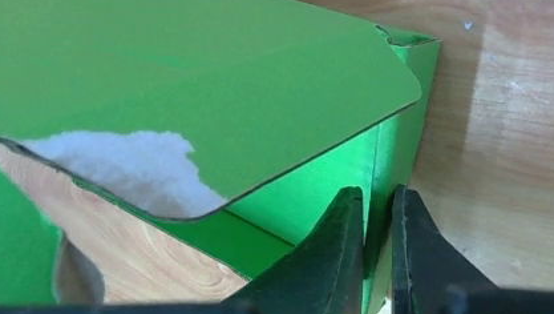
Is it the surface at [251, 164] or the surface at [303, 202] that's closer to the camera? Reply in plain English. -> In this photo, of the surface at [251, 164] and the surface at [303, 202], the one closer to the camera is the surface at [251, 164].
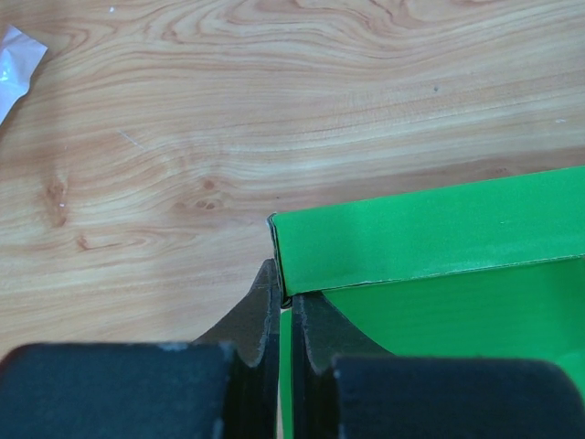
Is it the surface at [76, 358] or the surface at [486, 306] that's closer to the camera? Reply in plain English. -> In this photo, of the surface at [76, 358] and the surface at [486, 306], the one closer to the camera is the surface at [76, 358].
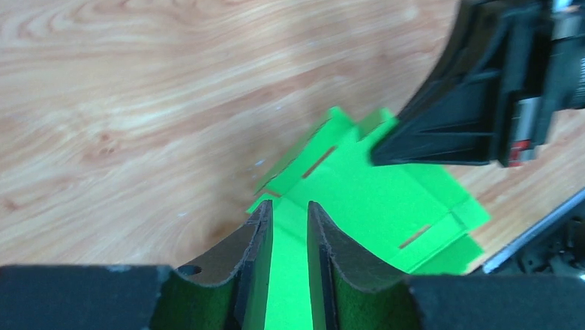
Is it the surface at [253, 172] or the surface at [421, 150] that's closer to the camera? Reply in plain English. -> In this photo, of the surface at [253, 172] and the surface at [421, 150], the one closer to the camera is the surface at [421, 150].
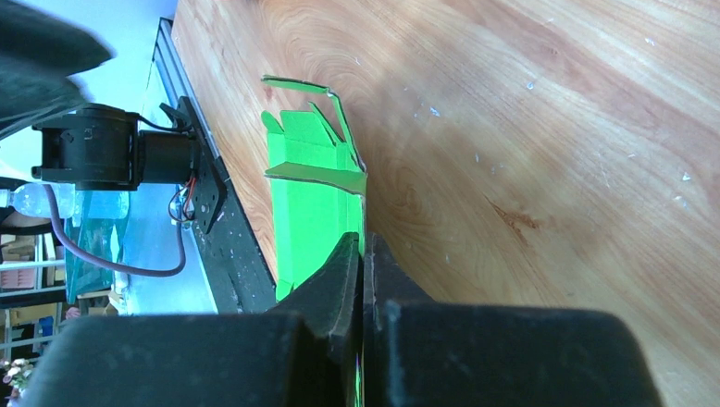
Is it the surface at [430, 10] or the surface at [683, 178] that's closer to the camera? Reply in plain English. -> In this photo, of the surface at [430, 10] and the surface at [683, 178], the one closer to the camera is the surface at [683, 178].
